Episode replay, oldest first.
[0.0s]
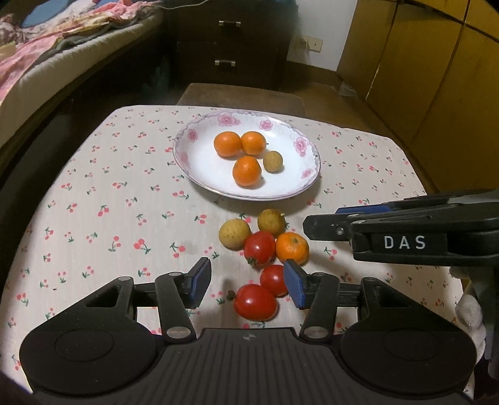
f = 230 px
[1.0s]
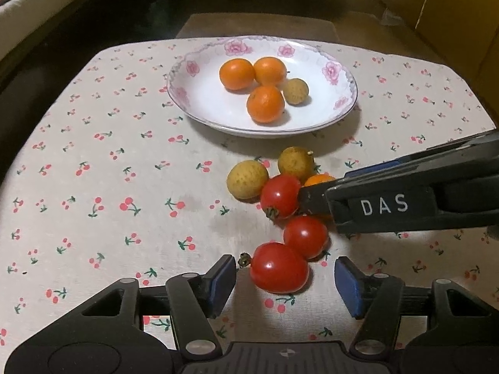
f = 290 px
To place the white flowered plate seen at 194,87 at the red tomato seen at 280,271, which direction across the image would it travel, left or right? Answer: right
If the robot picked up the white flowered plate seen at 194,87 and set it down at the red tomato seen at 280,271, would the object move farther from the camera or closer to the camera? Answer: closer
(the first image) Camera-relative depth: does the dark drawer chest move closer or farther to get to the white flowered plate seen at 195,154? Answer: closer
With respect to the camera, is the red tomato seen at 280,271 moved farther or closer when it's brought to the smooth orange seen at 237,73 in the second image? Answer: farther
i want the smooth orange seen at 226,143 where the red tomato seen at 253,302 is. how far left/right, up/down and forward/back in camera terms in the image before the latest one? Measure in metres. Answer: right: 0.033 m, then down: 0.157 m, then back: 0.114 m
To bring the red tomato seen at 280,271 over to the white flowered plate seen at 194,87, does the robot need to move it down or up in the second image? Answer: up
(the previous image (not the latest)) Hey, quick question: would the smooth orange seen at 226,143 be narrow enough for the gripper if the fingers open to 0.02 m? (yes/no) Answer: no
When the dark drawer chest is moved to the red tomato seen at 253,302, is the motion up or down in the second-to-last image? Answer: down
